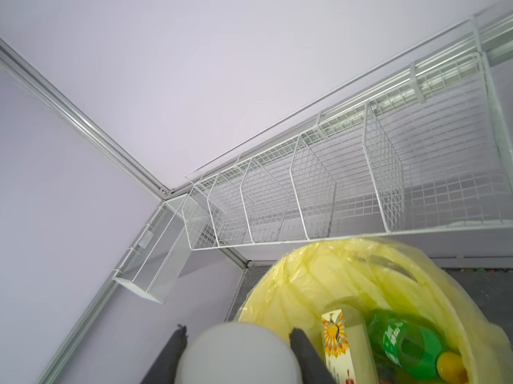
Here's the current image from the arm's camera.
If I crop the image to keep only what lies right of the gripper, will the green bottle at 405,344 still be in the crop? yes
Compared with the left side of the image, does the right side show more or less of the orange-printed label at 346,356? more
